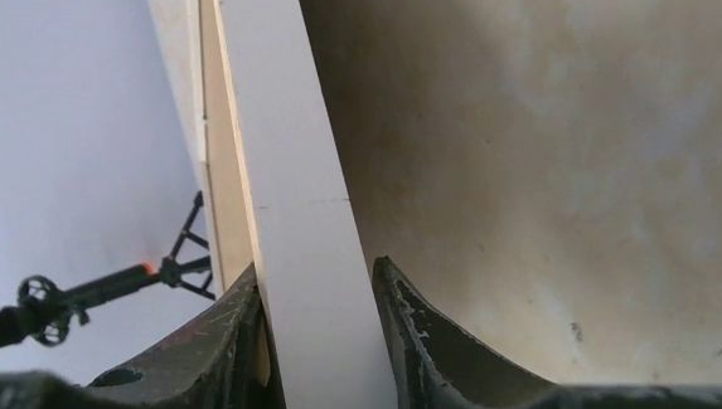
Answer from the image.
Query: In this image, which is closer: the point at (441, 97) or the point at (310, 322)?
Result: point at (310, 322)
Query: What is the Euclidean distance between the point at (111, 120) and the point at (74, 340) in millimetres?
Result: 338
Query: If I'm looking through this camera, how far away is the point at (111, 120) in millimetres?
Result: 803
